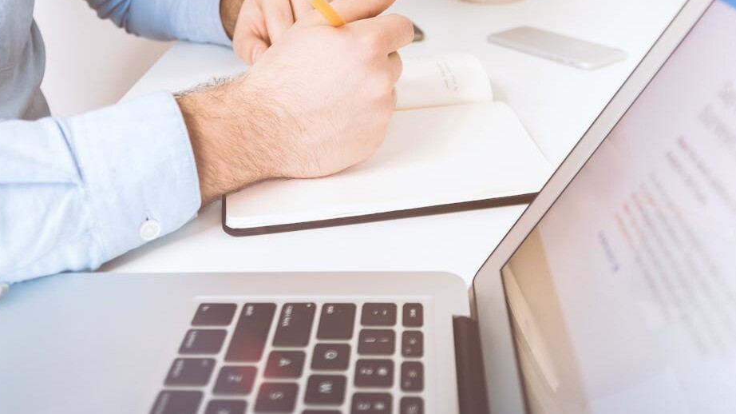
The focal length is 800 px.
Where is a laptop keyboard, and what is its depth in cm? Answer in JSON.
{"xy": [298, 360], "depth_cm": 34.1}
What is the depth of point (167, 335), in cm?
36.2
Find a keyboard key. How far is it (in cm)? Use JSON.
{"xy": [250, 332], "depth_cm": 35.5}
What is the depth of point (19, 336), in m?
0.375
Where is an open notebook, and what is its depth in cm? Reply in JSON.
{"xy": [413, 161], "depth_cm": 49.9}
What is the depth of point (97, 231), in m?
0.424
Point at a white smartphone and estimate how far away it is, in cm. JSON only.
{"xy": [558, 47], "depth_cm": 70.4}
